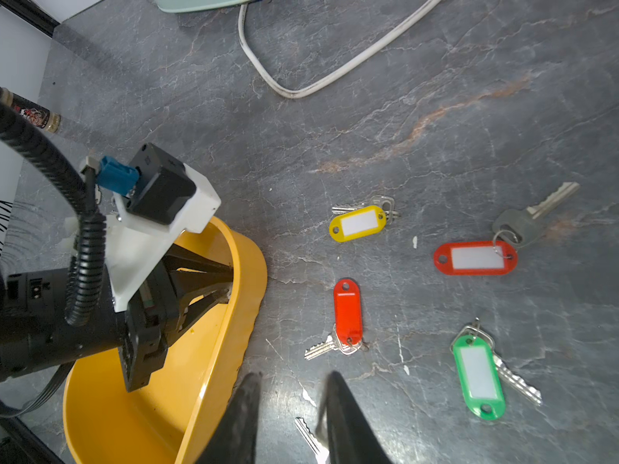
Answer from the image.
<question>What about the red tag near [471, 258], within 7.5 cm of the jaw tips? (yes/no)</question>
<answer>No.</answer>
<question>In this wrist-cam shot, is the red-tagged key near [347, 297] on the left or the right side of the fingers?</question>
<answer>Right.</answer>
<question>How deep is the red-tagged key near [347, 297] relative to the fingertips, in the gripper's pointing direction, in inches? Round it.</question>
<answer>Approx. 4 in.</answer>
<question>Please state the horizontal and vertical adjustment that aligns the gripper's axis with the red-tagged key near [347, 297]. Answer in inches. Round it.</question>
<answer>2 in right, then 2 in down.</answer>
